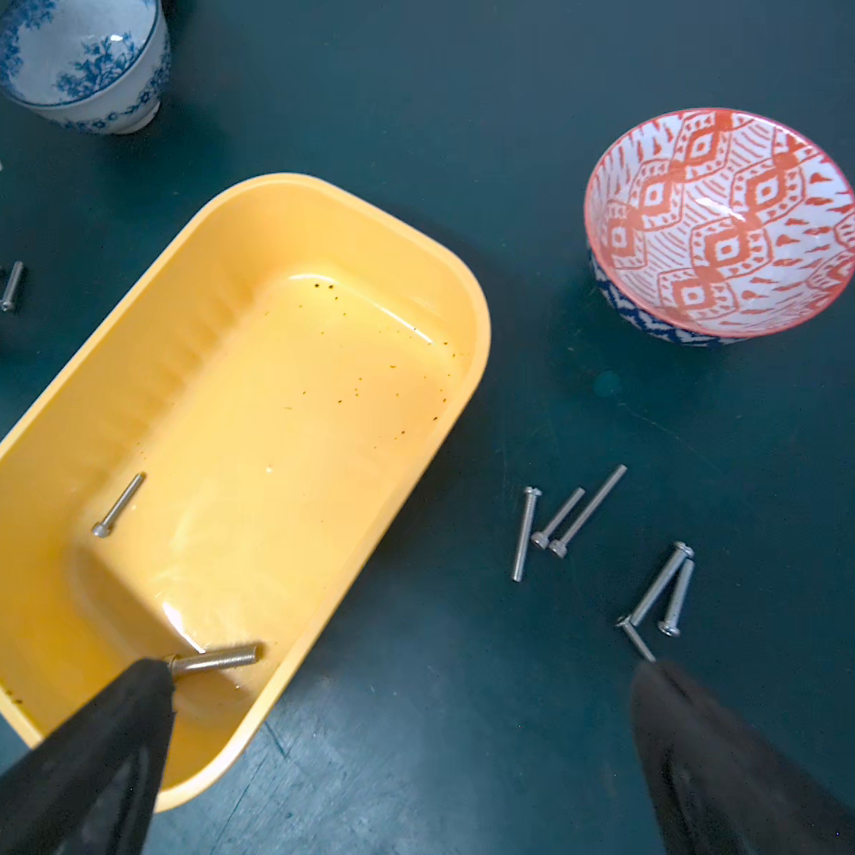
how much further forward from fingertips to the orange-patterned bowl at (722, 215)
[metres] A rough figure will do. The orange-patterned bowl at (722, 215) is 0.22 metres ahead.
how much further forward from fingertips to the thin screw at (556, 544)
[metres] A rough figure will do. The thin screw at (556, 544) is 0.12 metres ahead.
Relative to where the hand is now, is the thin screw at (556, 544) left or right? right
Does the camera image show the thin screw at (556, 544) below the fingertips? No.
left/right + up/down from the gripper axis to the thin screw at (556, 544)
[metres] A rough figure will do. The alignment correction needed for the thin screw at (556, 544) in the gripper frame is 0.08 metres right and 0.07 metres down.
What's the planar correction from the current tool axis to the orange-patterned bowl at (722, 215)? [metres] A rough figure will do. Move the gripper 0.18 metres right and 0.06 metres up.
